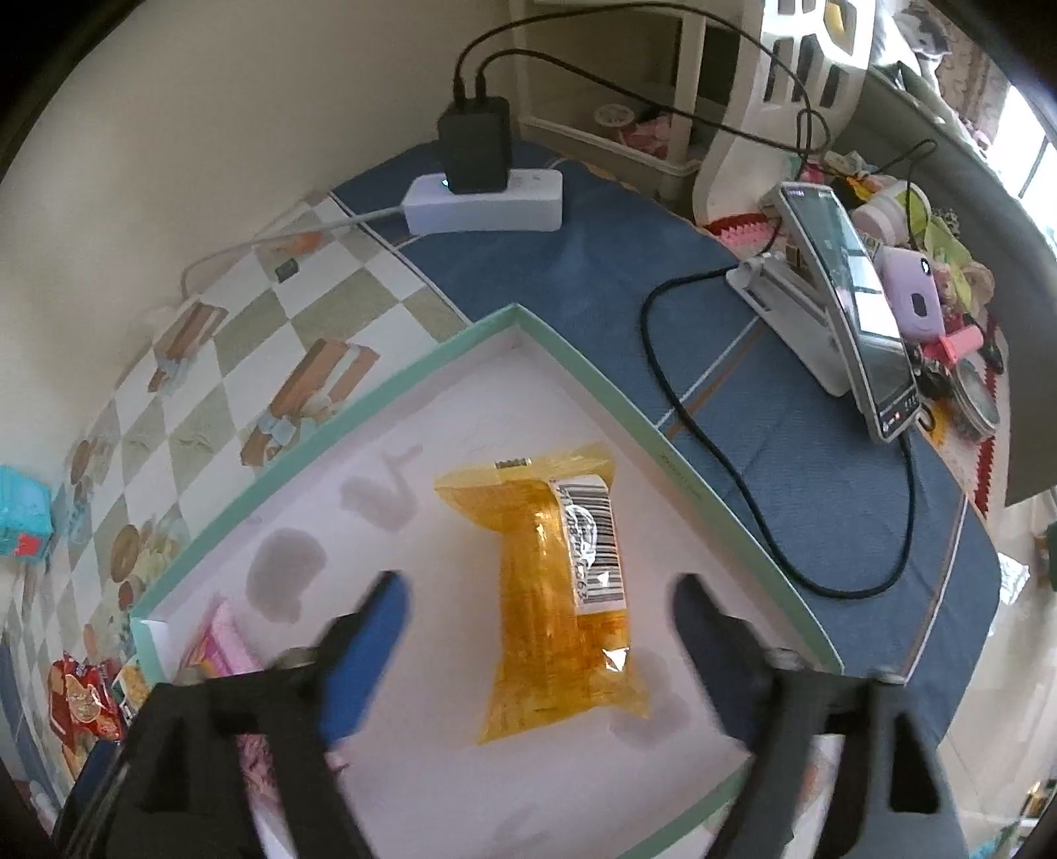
**After turning the picture upside down, would the barcode end up nearer the top edge than the power strip?**
Yes.

**Would it be incorrect to say the power strip sits farther from the lens than the barcode?**
No.

**In a depth visualization where nearer surfaces are drawn brighter, which would appear darker, the power strip or the barcode?**
The power strip.

